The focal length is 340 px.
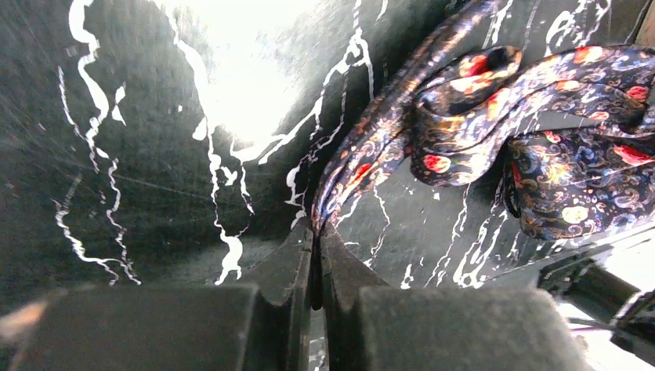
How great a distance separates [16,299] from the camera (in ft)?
0.368

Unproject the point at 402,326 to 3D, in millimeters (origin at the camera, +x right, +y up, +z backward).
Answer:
(7, -13, -31)

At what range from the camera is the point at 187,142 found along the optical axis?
0.393 feet

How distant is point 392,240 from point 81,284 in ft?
0.521

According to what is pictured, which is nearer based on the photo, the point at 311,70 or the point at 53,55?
the point at 53,55

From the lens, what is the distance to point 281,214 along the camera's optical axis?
156 millimetres

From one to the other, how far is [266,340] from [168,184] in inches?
3.72

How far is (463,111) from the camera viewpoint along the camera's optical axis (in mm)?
149

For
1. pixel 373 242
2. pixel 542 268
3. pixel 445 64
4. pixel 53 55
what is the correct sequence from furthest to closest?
pixel 542 268, pixel 373 242, pixel 445 64, pixel 53 55

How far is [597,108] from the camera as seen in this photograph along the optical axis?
7.92 inches

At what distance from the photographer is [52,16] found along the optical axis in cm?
8.7

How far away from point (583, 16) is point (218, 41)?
22.9 cm

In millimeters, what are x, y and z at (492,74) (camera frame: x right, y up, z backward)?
(74, 49, -152)

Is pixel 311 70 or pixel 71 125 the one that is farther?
pixel 311 70

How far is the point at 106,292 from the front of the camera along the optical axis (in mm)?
33

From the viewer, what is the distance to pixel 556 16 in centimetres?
19.9

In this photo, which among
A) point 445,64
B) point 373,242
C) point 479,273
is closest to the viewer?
point 445,64

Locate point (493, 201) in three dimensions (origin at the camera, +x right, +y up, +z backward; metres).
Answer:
(0.125, -0.012, -0.257)

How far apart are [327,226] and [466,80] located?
0.089 meters

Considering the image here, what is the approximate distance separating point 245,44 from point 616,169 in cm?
22.4

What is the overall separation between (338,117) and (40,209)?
11.2cm

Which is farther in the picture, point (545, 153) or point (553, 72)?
point (545, 153)

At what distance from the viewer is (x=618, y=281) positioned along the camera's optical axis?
412 mm
